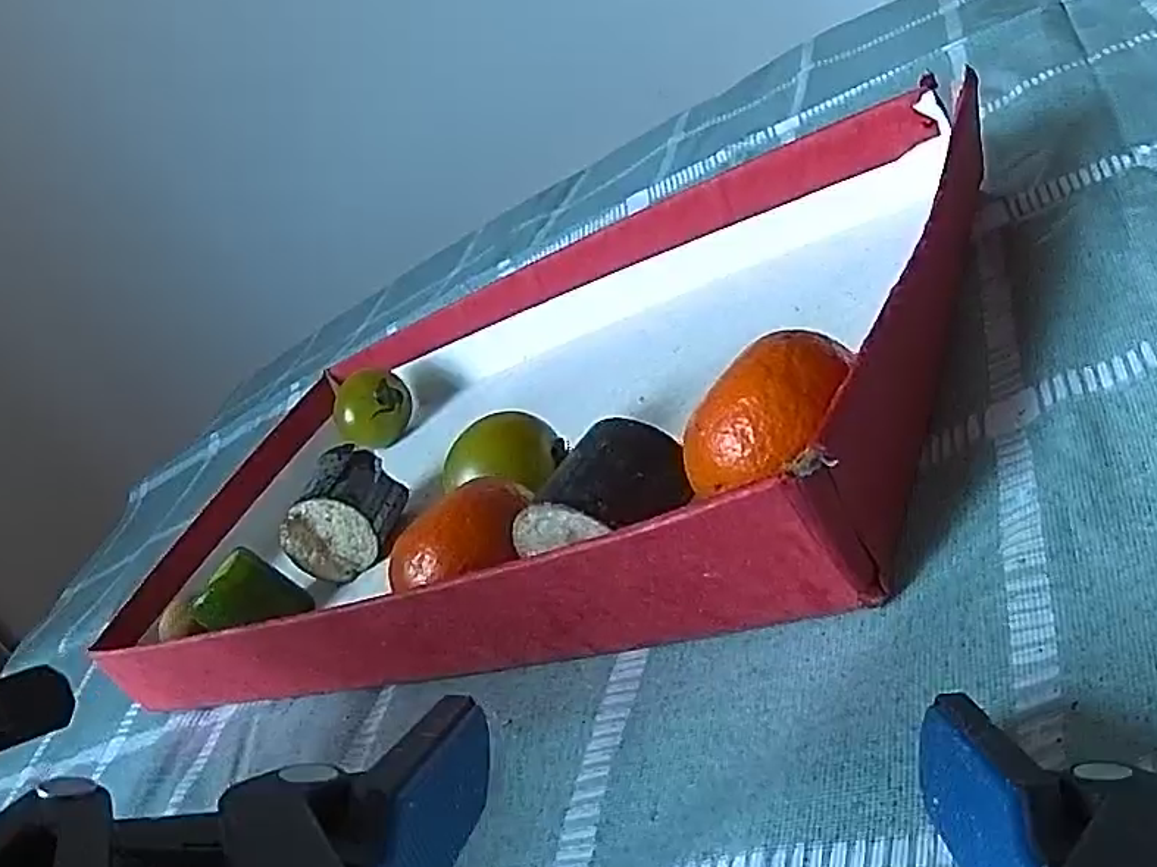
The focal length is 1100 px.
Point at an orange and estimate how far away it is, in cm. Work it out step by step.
Pixel: (760, 415)
Edges: (695, 492), (827, 338)
Apparent span = √((827 − 695)² + (492 − 338)²) = 203 px
Real span ≈ 4.3 cm
Depth = focal length × real span / apparent span = 1100 × 4.3 / 203 = 23.3 cm
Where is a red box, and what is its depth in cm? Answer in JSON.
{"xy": [818, 216], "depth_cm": 36.6}
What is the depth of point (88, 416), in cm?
104.2
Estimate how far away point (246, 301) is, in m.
1.00
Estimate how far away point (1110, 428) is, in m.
0.21
